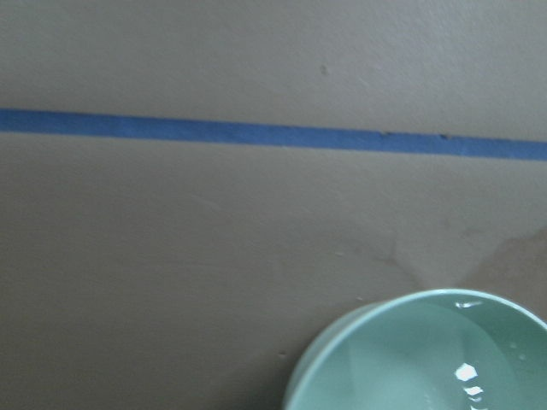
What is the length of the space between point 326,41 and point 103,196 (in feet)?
0.393

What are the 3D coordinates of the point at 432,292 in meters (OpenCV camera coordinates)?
(0.068, 0.037, 0.171)

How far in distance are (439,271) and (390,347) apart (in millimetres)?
43

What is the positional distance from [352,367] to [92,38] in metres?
0.175

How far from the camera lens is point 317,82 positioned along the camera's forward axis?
18.0 cm

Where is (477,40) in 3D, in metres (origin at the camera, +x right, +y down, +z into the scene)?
(0.100, -0.082, 0.194)

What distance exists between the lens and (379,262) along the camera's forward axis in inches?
7.02

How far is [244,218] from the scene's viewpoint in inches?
6.73

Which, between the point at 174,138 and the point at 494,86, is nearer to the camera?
the point at 174,138

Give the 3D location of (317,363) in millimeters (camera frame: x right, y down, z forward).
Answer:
(18, 63, 160)

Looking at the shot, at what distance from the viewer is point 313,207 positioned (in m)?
0.176

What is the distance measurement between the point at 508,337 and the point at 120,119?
191mm

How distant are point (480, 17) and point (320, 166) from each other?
0.112 metres

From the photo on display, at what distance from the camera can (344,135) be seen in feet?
0.592

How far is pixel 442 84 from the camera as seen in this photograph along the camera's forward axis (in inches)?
7.47

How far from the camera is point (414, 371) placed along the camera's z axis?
6.70 inches

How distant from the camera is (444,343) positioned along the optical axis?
6.78 inches

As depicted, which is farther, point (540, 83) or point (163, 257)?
point (540, 83)

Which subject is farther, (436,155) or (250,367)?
(436,155)

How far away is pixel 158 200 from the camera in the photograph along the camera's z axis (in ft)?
0.545

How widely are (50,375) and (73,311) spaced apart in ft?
0.084
